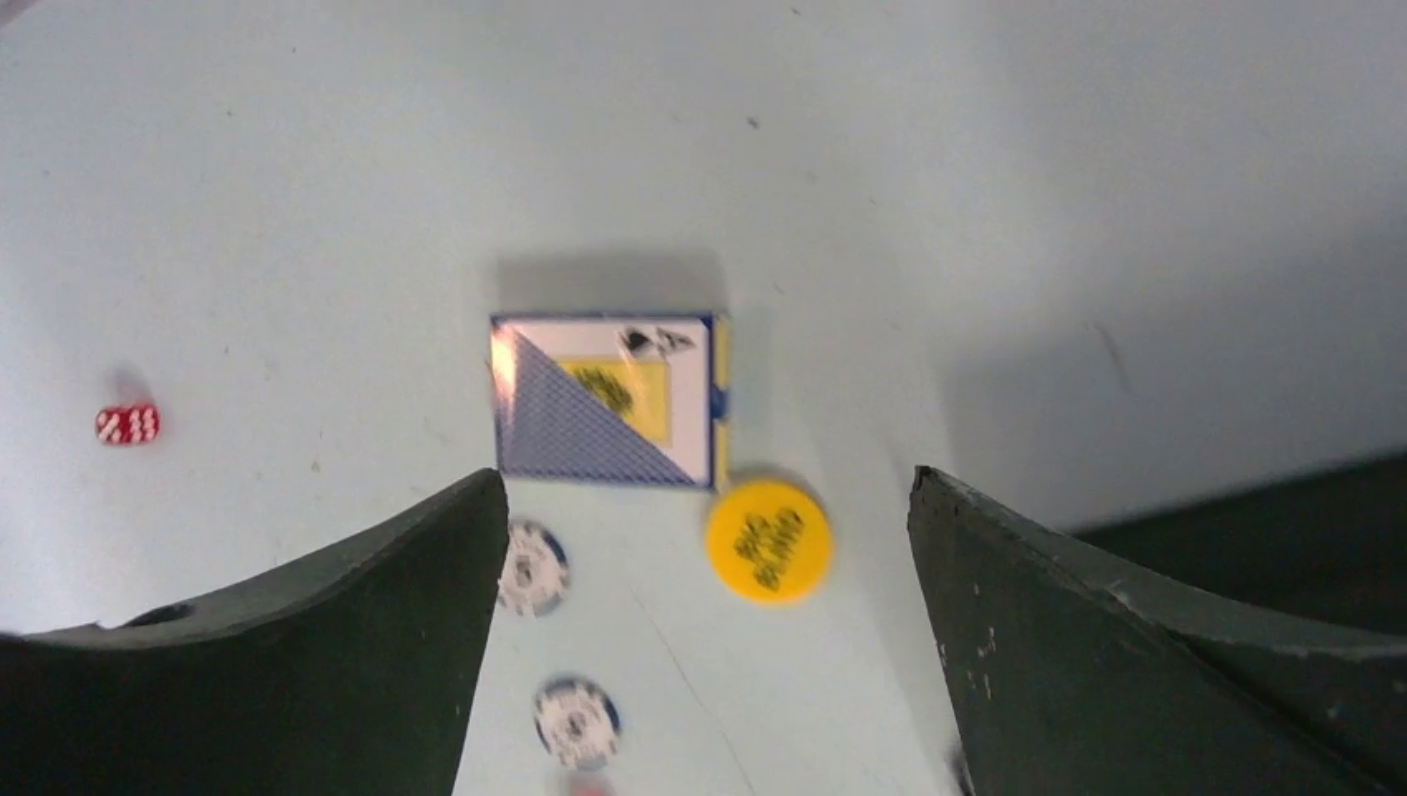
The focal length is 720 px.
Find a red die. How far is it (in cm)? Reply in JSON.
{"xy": [130, 423], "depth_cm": 33.8}
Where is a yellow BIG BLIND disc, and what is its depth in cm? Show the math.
Pixel: (769, 526)
Endpoints: (707, 542), (832, 542)
Span in the image = 832 − 707 = 125 px
Physical span ≈ 4.9 cm
Depth = focal length × physical span ÷ span in the image = 720 × 4.9 ÷ 125 = 28.2 cm
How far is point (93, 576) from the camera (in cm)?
37.5
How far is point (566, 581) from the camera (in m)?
0.308
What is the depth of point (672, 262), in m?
0.277
